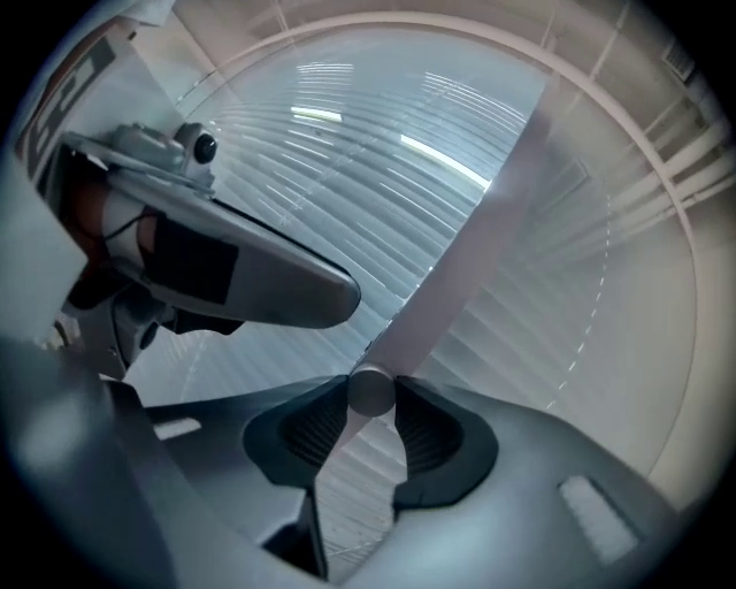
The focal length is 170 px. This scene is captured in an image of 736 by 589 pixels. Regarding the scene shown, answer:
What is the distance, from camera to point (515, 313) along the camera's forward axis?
0.426 feet

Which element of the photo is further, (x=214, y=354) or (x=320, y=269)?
(x=214, y=354)

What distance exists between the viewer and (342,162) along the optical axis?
0.184 m

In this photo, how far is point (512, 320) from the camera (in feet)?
0.424

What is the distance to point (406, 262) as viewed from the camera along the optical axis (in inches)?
6.03

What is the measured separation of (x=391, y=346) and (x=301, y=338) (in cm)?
8.9

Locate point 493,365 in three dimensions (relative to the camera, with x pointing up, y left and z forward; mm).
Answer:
(-65, -111, 127)

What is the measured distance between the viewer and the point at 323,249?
0.166 m

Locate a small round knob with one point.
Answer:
[369, 389]

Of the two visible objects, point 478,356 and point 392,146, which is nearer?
point 478,356

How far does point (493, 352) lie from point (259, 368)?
0.228 meters

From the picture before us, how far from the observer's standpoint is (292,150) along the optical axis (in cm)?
20.3

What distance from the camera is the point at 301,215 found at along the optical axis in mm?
176

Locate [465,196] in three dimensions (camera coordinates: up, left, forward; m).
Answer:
(0.100, -0.101, 0.156)

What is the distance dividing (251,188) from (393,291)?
0.246m

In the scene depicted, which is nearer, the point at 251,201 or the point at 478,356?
the point at 478,356

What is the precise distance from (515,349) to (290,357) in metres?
0.212

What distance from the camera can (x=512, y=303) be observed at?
13.2 cm
